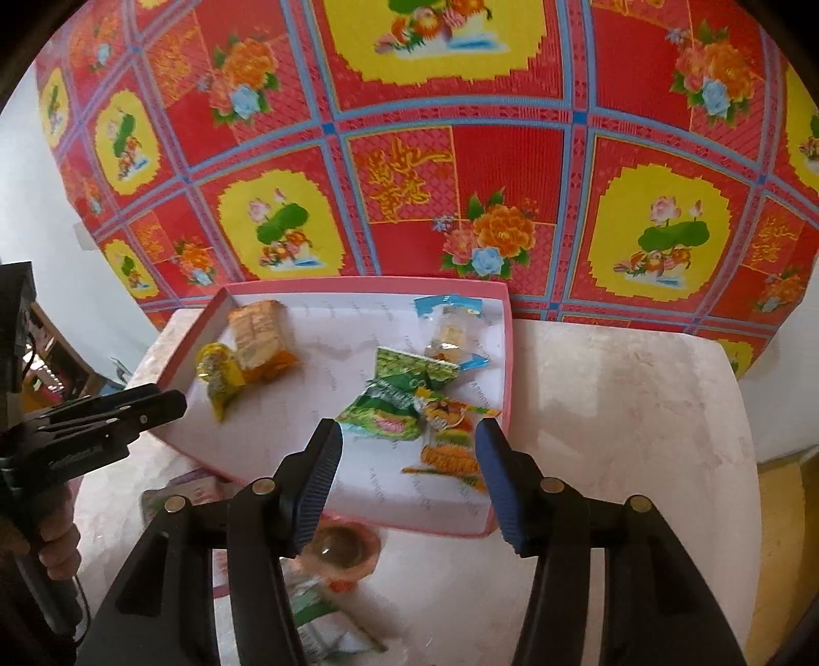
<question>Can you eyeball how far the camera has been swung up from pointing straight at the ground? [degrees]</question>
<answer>42 degrees</answer>
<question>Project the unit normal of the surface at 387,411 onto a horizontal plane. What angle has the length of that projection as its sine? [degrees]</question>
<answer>14 degrees</answer>
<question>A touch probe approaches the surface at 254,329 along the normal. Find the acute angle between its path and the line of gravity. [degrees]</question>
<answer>2 degrees</answer>
